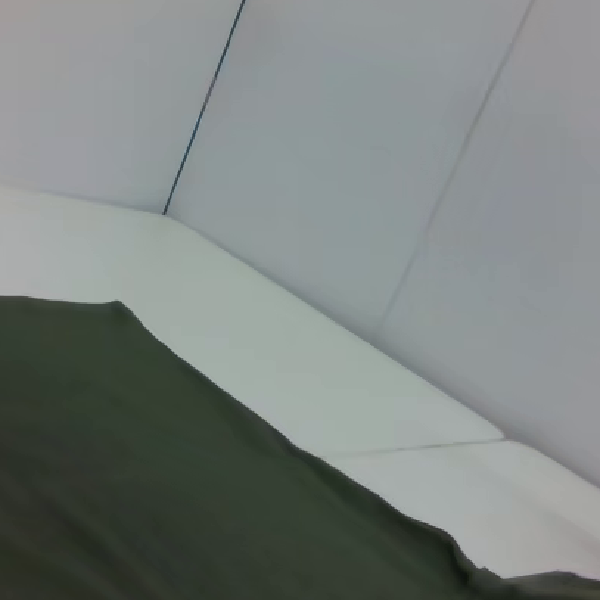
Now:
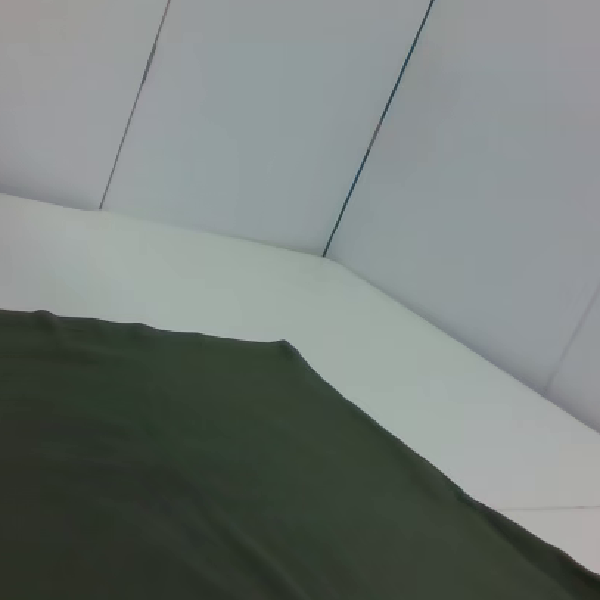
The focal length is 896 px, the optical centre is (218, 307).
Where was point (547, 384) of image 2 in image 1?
[376, 333]
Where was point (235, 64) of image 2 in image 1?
[62, 13]
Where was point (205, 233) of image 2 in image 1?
[39, 191]
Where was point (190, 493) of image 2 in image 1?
[10, 464]
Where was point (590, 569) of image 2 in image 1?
[403, 513]
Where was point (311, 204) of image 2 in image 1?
[149, 160]
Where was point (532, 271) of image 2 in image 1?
[362, 226]
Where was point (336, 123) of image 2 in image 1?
[171, 77]
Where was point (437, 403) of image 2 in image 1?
[270, 357]
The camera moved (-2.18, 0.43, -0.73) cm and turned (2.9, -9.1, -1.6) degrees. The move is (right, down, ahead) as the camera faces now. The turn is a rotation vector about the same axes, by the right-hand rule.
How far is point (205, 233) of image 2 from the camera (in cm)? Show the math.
In image 1: (39, 191)
Lens distortion: small
Without the rotation = (39, 191) rotated by (-2.9, 9.1, 1.6) degrees = (187, 236)
Disparity in x = 187 − 205 = -18 px
Pixels from centre = 187 − 218 = -31 px
Depth = (focal length × move right − pixels from centre × move ahead) ÷ disparity = (896 × (-2.18) − (-31) × (-0.73)) ÷ (-18) = (-1953.28 − 22.63) ÷ (-18) = -1975.91 ÷ (-18) = 109.8 cm
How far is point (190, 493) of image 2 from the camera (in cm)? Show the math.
In image 1: (10, 464)
Lens distortion: small
Without the rotation = (10, 464) rotated by (-2.9, 9.1, 1.6) degrees = (150, 503)
Disparity in x = 150 − 190 = -40 px
Pixels from centre = 150 − 218 = -68 px
Depth = (focal length × move right − pixels from centre × move ahead) ÷ disparity = (896 × (-2.18) − (-68) × (-0.73)) ÷ (-40) = (-1953.28 − 49.64) ÷ (-40) = -2002.92 ÷ (-40) = 50.1 cm
